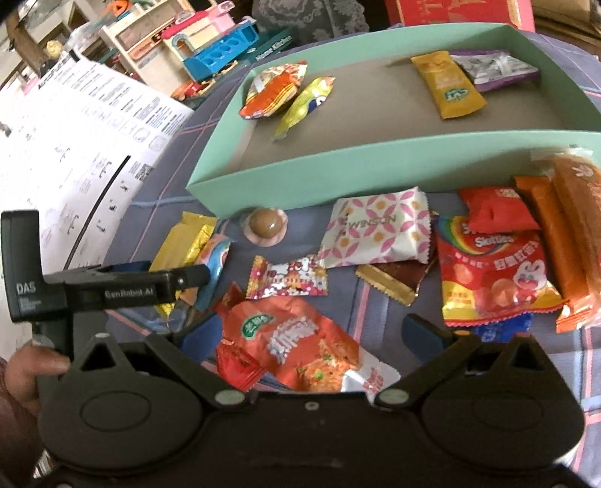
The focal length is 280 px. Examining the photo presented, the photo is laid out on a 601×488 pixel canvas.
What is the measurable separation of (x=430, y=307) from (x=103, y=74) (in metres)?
0.859

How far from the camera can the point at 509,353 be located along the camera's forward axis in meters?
0.061

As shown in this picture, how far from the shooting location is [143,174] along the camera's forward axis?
1.608 ft

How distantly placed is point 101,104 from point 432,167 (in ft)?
2.337

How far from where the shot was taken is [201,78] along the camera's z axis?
28.64 inches

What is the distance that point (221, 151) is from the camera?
28.8cm

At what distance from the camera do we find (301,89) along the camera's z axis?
1.114 feet

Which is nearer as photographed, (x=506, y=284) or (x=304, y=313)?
(x=506, y=284)

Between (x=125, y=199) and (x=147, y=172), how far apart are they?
0.078 m

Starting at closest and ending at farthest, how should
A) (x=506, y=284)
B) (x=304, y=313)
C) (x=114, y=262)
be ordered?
1. (x=506, y=284)
2. (x=304, y=313)
3. (x=114, y=262)

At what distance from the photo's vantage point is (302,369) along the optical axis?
14.9 centimetres

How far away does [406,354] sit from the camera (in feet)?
0.515

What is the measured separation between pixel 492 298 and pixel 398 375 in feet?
0.235

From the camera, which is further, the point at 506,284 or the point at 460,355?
the point at 506,284

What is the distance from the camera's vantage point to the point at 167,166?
0.418 metres

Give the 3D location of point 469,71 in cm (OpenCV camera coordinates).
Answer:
(18.2, -20.2, 23.3)

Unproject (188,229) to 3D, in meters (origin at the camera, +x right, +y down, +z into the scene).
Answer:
(-0.127, -0.018, 0.270)

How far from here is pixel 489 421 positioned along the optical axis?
40 mm

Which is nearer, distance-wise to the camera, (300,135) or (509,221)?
(509,221)

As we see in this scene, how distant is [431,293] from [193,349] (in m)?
0.144

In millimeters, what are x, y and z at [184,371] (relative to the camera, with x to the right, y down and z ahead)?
(-33, 32, 62)

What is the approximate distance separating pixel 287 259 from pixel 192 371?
0.167 metres

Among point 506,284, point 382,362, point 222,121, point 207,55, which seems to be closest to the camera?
point 506,284
